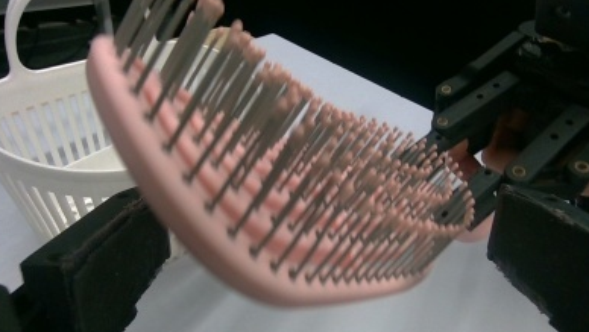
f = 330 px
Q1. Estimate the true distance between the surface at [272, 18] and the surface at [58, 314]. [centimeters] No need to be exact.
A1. 153 cm

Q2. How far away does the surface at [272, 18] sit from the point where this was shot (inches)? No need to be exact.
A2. 57 in

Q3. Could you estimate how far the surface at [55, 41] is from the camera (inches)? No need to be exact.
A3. 66 in

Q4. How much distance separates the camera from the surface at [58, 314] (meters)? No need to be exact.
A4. 0.06 m

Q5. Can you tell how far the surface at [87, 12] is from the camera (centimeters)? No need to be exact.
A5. 183 cm

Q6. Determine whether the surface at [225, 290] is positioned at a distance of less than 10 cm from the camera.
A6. No

